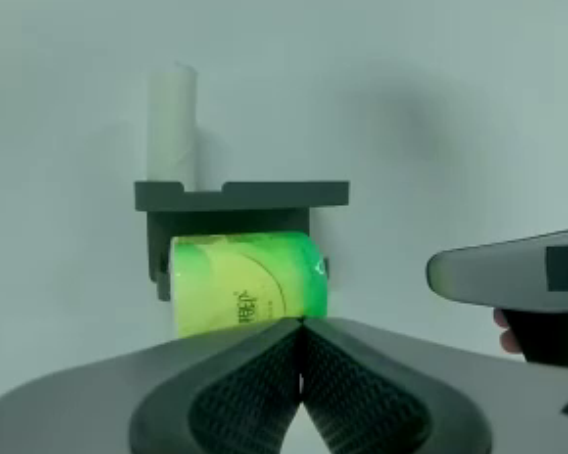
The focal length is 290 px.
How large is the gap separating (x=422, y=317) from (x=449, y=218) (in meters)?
0.154

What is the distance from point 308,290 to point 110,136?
0.230 metres

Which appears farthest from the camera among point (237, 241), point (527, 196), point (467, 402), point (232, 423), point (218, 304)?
point (527, 196)

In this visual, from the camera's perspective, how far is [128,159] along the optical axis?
0.873ft

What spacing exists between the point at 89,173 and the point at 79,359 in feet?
0.632

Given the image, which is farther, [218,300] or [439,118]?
[439,118]

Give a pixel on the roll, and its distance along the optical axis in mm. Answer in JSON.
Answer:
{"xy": [247, 282], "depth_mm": 203}

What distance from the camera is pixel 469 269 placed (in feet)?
0.320

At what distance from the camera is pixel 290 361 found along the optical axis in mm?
105

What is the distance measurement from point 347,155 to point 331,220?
8.0 centimetres

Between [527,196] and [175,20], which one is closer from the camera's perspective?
[175,20]

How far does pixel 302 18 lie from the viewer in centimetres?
29.5

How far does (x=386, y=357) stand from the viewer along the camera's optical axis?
0.080 metres

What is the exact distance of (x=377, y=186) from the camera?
358 millimetres

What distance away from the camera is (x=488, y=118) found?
419mm

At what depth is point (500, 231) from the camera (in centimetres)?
45.7

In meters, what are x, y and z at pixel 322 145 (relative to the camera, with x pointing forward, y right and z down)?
(0.327, 0.044, -0.093)

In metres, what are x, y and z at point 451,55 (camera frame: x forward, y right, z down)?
(0.377, 0.270, -0.266)
